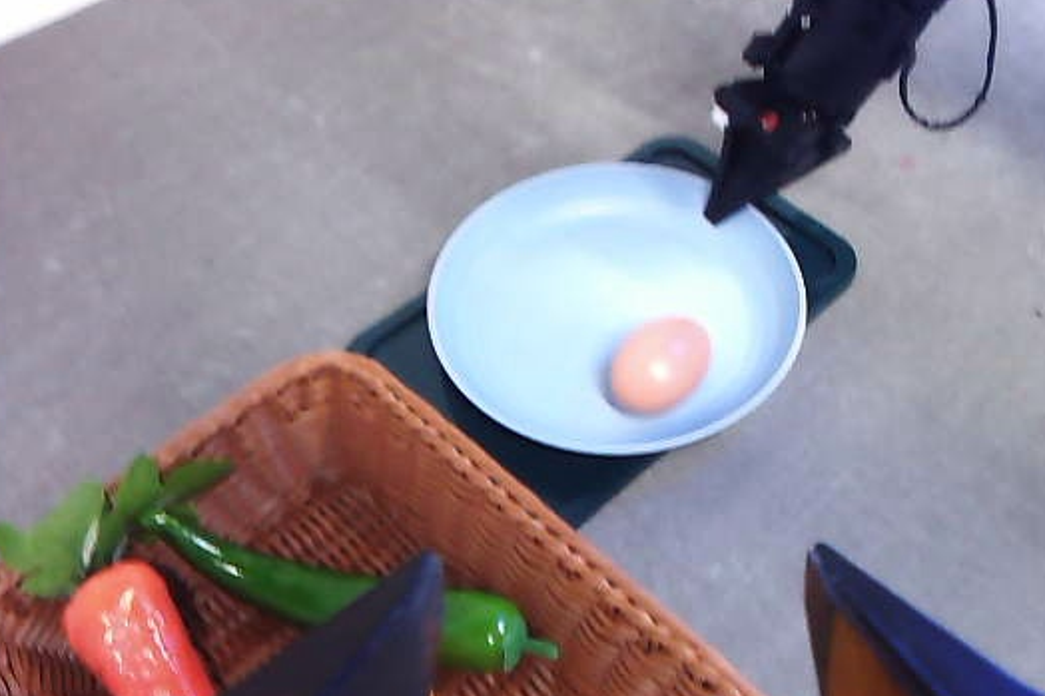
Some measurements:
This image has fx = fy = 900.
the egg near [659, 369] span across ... 2.0 inches.
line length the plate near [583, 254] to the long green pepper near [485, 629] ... 9.9 inches.
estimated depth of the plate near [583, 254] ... 21.4 inches.
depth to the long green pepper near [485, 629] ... 14.2 inches.
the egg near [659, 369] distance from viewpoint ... 18.0 inches.
